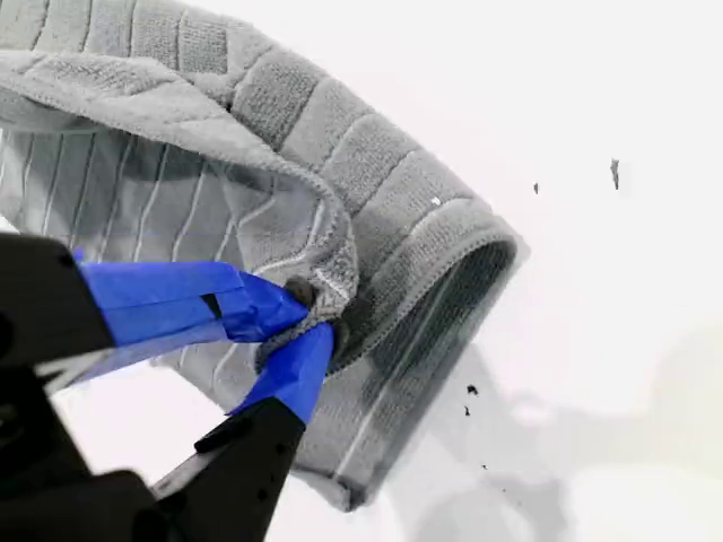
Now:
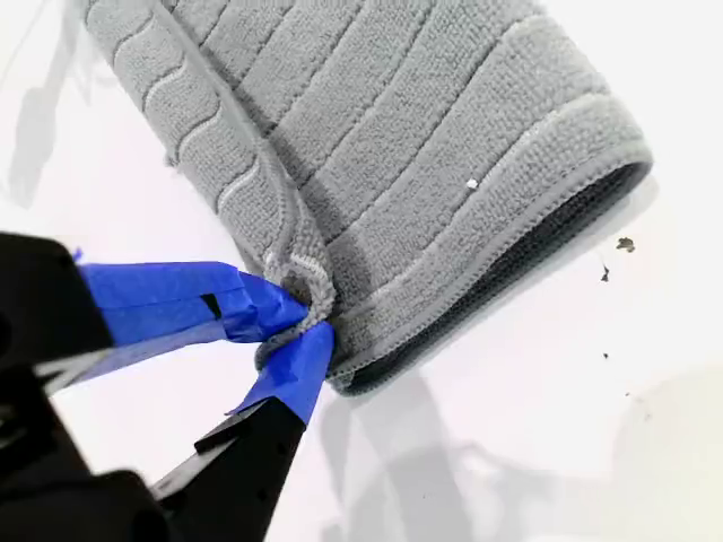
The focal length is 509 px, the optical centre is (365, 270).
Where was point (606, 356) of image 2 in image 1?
[484, 466]
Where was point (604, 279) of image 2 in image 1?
[465, 412]
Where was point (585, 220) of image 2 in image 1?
[440, 376]
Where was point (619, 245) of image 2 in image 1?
[467, 388]
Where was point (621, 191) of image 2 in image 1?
[457, 352]
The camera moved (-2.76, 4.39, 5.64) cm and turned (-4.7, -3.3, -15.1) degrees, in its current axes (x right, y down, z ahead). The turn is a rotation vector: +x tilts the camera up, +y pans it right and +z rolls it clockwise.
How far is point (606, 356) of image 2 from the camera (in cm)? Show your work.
In image 1: (484, 466)
Lens distortion: small
With the camera's turn undone = (484, 466) rotated by (4.7, 3.3, 15.1) degrees = (462, 449)
Shift in x = 462 - 606 = -144 px
Pixels from centre = 462 - 365 = 97 px
Depth = (focal length · move right - pixels from centre · move ahead) / shift = (509 · (-2.76) - 97 · 5.64) / (-144) = (-1404.84 - 547.08) / (-144) = -1951.92 / (-144) = 13.6 cm
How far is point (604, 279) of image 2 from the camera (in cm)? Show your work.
In image 1: (465, 412)
Lens distortion: small
With the camera's turn undone = (465, 412) rotated by (4.7, 3.3, 15.1) degrees = (458, 394)
Shift in x = 458 - 604 = -146 px
Pixels from centre = 458 - 365 = 93 px
Depth = (focal length · move right - pixels from centre · move ahead) / shift = (509 · (-2.76) - 93 · 5.64) / (-146) = (-1404.84 - 524.52) / (-146) = -1929.36 / (-146) = 13.2 cm
